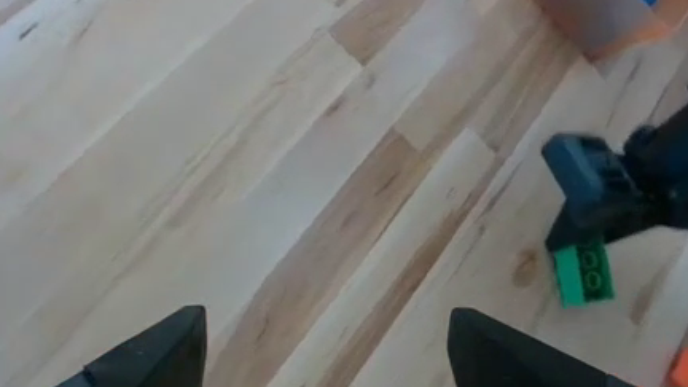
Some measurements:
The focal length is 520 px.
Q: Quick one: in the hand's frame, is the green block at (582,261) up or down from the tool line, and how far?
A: Down: 0.093 meters.
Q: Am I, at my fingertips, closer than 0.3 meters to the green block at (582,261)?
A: No.
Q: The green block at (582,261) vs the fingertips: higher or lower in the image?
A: Higher.
